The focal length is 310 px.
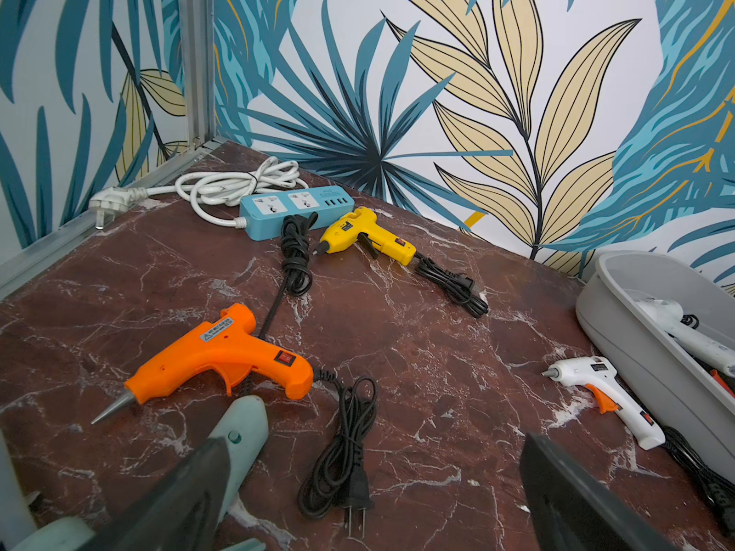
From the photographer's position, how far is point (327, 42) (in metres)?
0.464

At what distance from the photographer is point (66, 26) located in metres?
0.314

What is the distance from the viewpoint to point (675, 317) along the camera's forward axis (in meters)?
0.465

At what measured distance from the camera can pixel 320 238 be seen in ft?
1.418

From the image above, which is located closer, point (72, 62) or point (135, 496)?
point (135, 496)

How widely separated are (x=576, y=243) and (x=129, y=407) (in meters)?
0.703

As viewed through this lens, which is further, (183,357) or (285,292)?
(285,292)

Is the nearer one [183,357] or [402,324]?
[183,357]

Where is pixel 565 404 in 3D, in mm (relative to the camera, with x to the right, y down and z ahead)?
(240, 146, 368)

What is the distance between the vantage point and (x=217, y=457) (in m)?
0.091

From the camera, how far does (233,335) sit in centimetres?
26.8

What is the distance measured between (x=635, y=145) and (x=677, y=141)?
0.058m

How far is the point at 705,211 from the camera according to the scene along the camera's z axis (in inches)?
20.58

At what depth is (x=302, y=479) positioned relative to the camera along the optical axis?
237mm

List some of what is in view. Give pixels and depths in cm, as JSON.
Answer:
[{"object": "pale green glue gun", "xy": [242, 430], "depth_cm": 22.2}, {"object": "orange glue gun", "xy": [226, 352], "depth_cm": 25.7}]

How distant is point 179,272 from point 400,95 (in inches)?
15.73

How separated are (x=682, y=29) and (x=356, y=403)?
0.603 m

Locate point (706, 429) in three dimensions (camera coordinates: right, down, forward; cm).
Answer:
(38.4, 16.3, 34.1)
